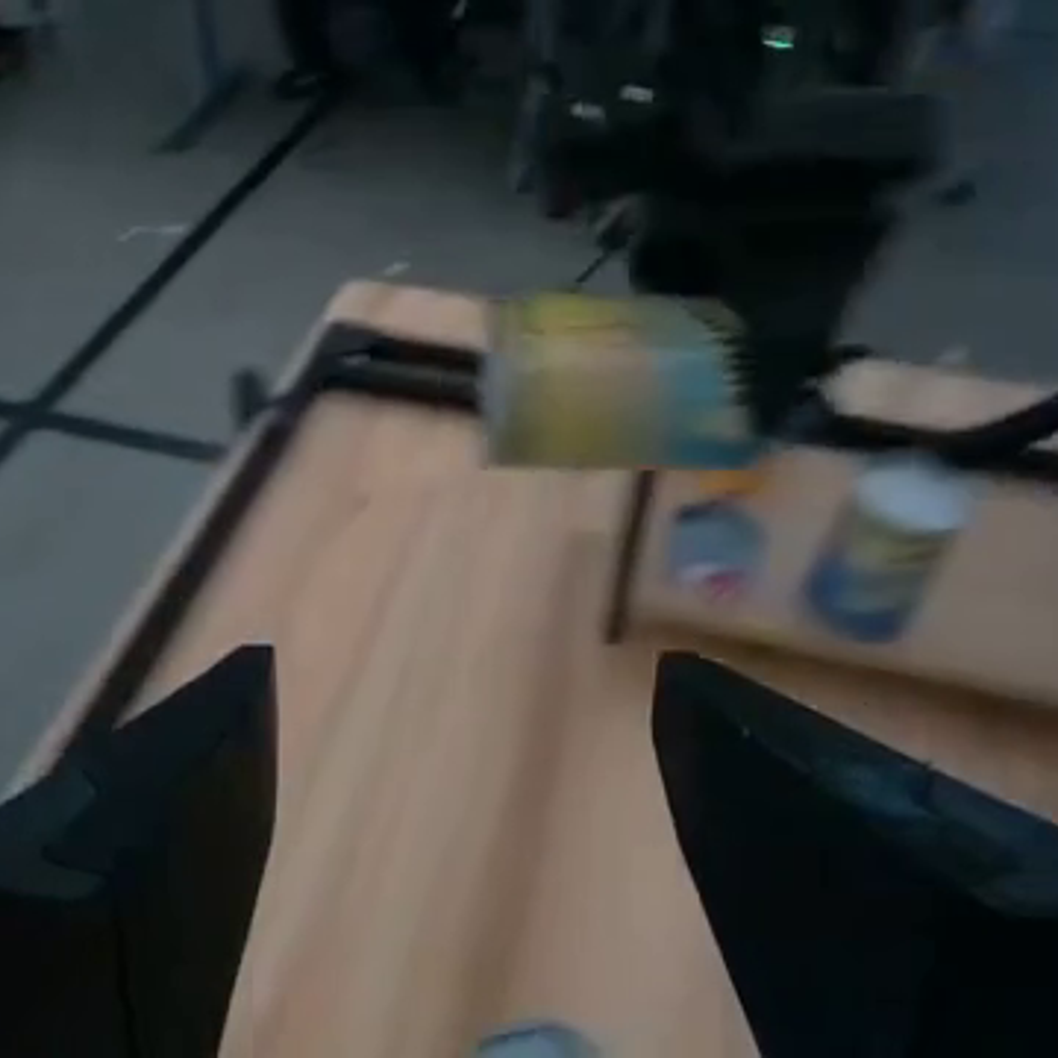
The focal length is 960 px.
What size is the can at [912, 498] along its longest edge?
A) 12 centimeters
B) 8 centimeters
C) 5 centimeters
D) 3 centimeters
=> A
